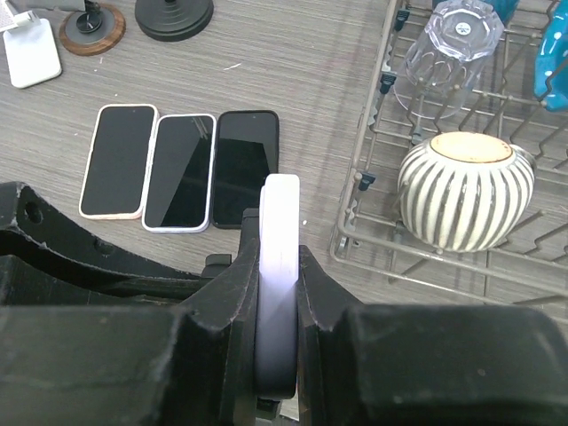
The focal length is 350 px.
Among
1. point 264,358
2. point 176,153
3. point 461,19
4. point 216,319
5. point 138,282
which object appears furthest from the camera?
point 176,153

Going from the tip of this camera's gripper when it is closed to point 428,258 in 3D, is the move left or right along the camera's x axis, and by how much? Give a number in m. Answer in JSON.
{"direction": "right", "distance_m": 0.088}

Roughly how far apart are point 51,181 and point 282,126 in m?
0.288

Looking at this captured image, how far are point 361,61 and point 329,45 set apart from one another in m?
0.050

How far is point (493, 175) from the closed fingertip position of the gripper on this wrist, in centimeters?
18.4

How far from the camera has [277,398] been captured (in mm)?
99

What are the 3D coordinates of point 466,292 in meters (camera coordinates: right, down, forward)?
(0.187, 0.082, 0.356)

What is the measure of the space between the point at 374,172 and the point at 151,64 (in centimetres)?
33.3

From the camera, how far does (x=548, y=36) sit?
40.4 centimetres

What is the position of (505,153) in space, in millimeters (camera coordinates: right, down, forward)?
(163, -44, 255)

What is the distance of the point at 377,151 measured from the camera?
412 mm

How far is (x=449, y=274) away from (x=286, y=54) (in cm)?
34.2

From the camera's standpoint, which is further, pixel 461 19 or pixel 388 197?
pixel 388 197

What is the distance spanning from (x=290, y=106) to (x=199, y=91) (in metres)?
0.122

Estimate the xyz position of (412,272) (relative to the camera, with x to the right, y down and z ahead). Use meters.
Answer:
(0.124, 0.058, 0.340)

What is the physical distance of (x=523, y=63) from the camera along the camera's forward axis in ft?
1.437

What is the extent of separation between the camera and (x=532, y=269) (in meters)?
0.356

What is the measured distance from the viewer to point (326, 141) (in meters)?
0.419

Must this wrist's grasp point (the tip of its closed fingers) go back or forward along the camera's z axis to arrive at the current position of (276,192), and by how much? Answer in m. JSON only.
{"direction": "back", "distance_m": 0.032}

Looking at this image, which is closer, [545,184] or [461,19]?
[461,19]

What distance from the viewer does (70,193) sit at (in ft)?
1.340

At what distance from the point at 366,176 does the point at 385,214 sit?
0.132m

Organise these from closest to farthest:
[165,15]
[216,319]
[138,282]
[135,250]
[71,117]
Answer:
[216,319] < [138,282] < [135,250] < [71,117] < [165,15]

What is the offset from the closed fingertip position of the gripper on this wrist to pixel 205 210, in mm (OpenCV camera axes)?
(-85, -20, 233)

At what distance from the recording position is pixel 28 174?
0.419 metres

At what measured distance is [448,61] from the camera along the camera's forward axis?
1.015ft

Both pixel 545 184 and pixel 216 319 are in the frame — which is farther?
pixel 545 184
